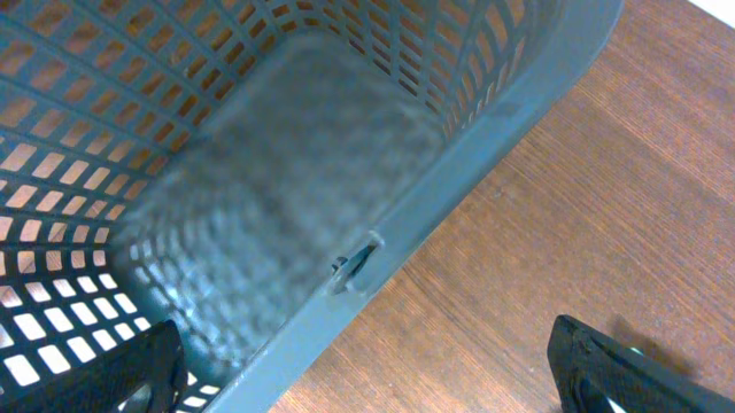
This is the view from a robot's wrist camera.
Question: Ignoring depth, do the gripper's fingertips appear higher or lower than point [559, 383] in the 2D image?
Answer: higher

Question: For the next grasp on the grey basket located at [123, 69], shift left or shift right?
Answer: left

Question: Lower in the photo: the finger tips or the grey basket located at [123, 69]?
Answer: the finger tips

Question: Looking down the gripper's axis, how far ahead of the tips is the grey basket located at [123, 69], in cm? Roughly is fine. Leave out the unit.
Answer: 25

